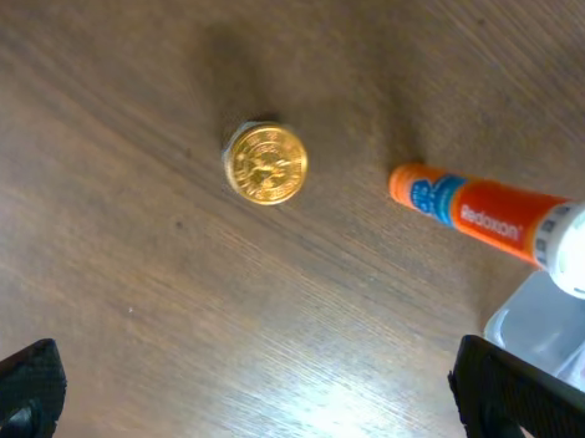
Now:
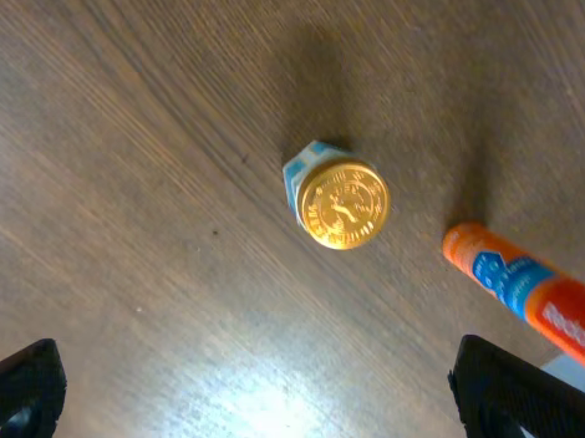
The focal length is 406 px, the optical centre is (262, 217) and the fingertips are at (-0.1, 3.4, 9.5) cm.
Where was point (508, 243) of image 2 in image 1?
[442, 170]
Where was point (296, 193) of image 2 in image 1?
[227, 166]
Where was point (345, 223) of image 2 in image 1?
[272, 179]
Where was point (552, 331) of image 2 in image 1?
[470, 227]
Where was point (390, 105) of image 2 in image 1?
[301, 76]
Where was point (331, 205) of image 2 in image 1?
[255, 167]
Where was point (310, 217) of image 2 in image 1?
[239, 181]
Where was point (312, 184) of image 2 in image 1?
[234, 153]
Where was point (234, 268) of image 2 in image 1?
[204, 253]
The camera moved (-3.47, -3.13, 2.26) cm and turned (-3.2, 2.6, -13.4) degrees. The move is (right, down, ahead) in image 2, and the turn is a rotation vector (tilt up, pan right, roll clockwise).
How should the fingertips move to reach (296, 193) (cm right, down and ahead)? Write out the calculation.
In image 1: (227, 166)
Lens distortion: small
Without the rotation = (227, 166) rotated by (3.2, -2.6, 13.4) degrees = (224, 134)
Disparity in x = 224 - 296 = -72 px
Pixels from centre = 224 - 262 = -38 px
Depth = (focal length * move right - pixels from centre * move ahead) / disparity = (406 * (-3.47) - (-38) * 2.26) / (-72) = (-1408.82 - (-85.88)) / (-72) = -1322.94 / (-72) = 18.4 cm
Right of the camera = (x - centre x) * depth / focal length = (296 - 262) * 18.4 / 406 = 1.5 cm
Down from the camera = (y - centre y) * depth / focal length = (193 - 217) * 18.4 / 406 = -1.1 cm
From the fingertips = (right, down, depth) - fingertips = (1.5, -1.1, 18.4) - (-0.1, 3.4, 9.5) = (1.6, -4.5, 8.9) cm
Between the fingers? no
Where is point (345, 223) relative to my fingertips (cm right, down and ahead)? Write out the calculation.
In image 1: (272, 179)
Lens distortion: small
Without the rotation = (272, 179) rotated by (3.2, -2.6, 13.4) degrees = (265, 157)
Disparity in x = 265 - 345 = -80 px
Pixels from centre = 265 - 262 = 3 px
Depth = (focal length * move right - pixels from centre * move ahead) / disparity = (406 * (-3.47) - 3 * 2.26) / (-80) = (-1408.82 - 6.78) / (-80) = -1415.6 / (-80) = 17.7 cm
Right of the camera = (x - centre x) * depth / focal length = (345 - 262) * 17.7 / 406 = 3.6 cm
Down from the camera = (y - centre y) * depth / focal length = (223 - 217) * 17.7 / 406 = 0.3 cm
From the fingertips = (right, down, depth) - fingertips = (3.6, 0.3, 17.7) - (-0.1, 3.4, 9.5) = (3.7, -3.1, 8.2) cm
Between the fingers? no
